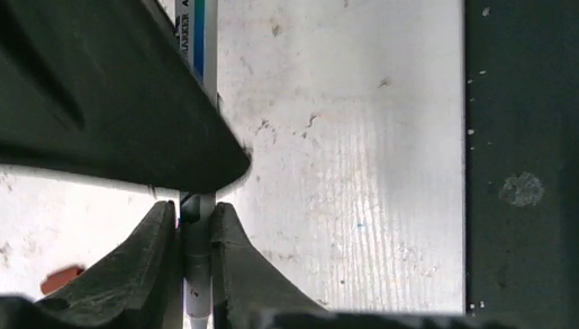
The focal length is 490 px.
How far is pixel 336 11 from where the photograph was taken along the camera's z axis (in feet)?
0.891

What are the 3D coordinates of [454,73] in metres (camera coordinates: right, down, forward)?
(0.080, -0.045, 0.254)

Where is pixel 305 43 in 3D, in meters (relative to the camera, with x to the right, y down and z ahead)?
(0.008, -0.068, 0.279)

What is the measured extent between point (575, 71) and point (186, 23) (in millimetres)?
193

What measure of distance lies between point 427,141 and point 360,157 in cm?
3.5

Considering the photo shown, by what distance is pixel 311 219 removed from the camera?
0.938 feet

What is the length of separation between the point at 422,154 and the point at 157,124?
193mm

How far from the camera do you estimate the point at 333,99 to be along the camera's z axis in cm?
27.6

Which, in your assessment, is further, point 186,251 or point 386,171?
point 386,171

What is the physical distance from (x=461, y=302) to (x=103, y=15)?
0.237 m

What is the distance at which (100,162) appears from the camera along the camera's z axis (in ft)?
0.303

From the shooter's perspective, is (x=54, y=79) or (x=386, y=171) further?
(x=386, y=171)

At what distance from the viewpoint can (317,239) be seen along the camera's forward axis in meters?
0.286

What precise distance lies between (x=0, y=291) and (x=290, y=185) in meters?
0.285

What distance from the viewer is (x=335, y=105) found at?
0.906 ft

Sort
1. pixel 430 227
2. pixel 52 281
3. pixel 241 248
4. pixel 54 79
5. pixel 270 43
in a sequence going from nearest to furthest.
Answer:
pixel 54 79, pixel 241 248, pixel 430 227, pixel 270 43, pixel 52 281

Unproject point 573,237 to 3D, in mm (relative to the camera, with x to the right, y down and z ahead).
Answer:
(128, 33, 243)

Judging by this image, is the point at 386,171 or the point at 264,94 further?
the point at 264,94

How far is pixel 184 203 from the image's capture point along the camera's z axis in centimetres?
12.9

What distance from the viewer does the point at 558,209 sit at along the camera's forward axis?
9.60 inches

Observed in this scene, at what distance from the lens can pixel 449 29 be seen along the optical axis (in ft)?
0.831

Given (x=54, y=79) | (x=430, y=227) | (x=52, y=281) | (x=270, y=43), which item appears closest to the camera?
(x=54, y=79)

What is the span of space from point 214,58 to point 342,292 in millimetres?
197
